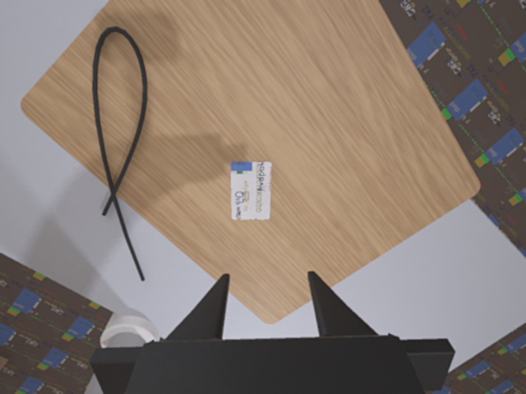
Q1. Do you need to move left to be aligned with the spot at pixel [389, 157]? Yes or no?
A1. No.

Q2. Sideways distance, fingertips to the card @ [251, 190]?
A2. My estimate is 0.018 meters to the left.

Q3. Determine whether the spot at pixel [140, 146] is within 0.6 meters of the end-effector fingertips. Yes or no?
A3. Yes.

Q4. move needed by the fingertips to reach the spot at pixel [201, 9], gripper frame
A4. Roughly 0.068 meters to the left, 0.132 meters up and 0.274 meters forward.

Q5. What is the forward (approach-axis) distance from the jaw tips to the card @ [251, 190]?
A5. Something like 0.266 meters.

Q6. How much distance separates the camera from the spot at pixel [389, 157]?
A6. That's 0.414 meters.

